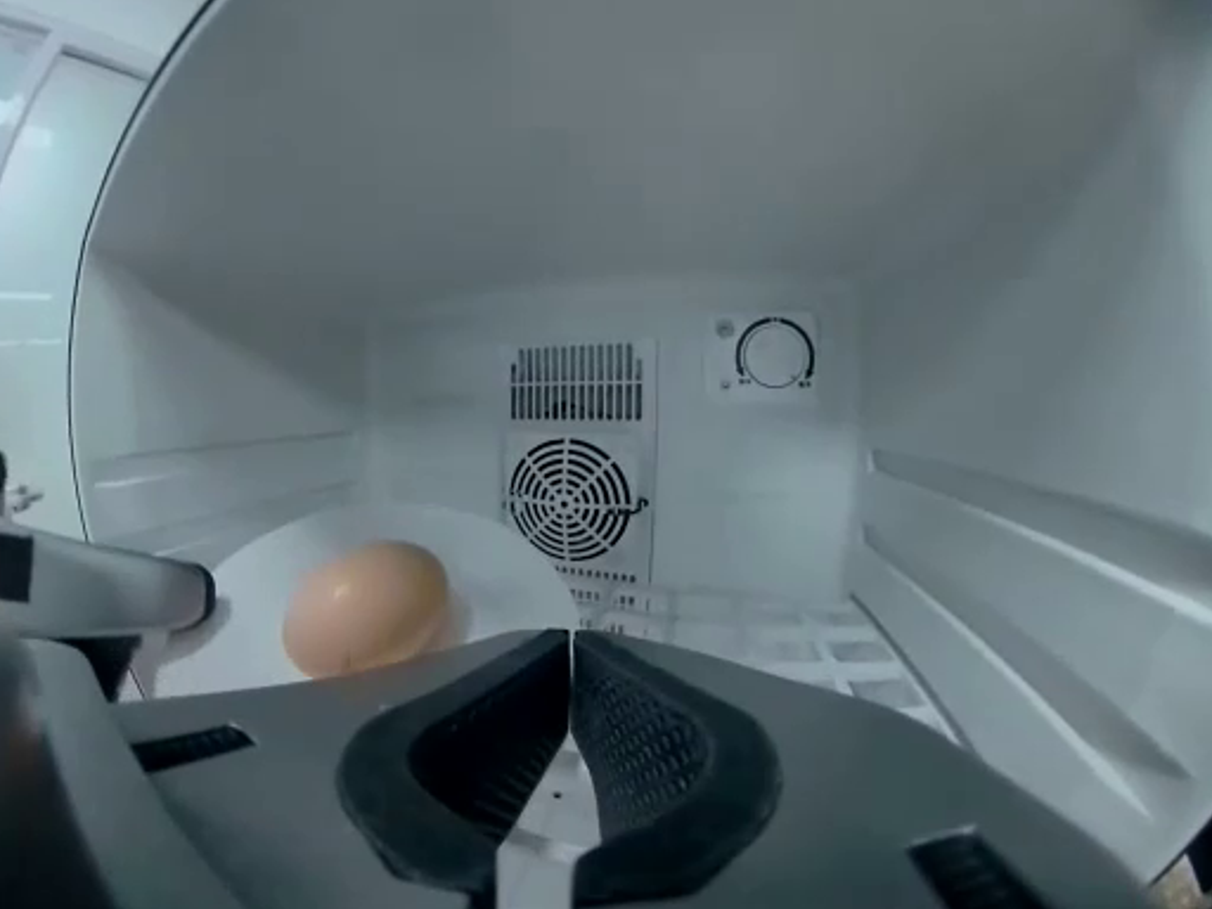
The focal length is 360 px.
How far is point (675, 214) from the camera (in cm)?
12.2
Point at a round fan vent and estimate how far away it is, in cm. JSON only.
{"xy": [571, 495], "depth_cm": 22.5}
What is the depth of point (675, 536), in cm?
21.7
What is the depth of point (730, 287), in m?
0.182
